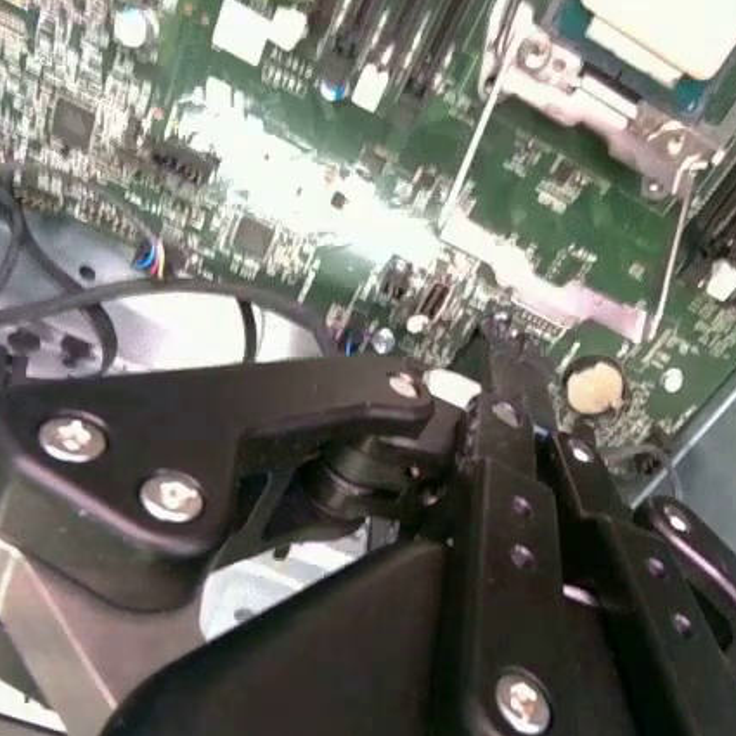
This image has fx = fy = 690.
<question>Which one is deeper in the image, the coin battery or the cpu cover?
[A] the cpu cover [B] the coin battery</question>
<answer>[B]</answer>
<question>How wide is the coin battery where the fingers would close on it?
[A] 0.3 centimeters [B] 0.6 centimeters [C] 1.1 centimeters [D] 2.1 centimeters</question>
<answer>[D]</answer>
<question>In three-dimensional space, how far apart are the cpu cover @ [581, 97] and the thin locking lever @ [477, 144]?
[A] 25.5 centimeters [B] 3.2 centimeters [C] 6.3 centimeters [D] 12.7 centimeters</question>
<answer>[B]</answer>
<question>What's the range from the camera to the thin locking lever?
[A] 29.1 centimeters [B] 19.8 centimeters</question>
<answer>[B]</answer>
